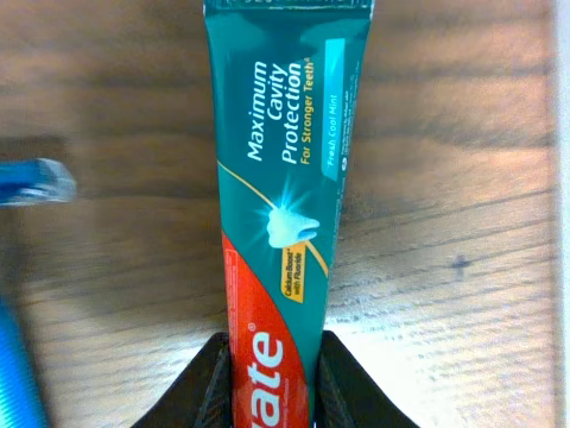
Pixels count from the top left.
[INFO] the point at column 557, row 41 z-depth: 9.7 cm
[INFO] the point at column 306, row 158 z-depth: 7.1 cm
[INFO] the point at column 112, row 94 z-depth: 8.9 cm
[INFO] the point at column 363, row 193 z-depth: 10.0 cm
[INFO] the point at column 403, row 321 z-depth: 10.9 cm
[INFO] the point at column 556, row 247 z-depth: 10.8 cm
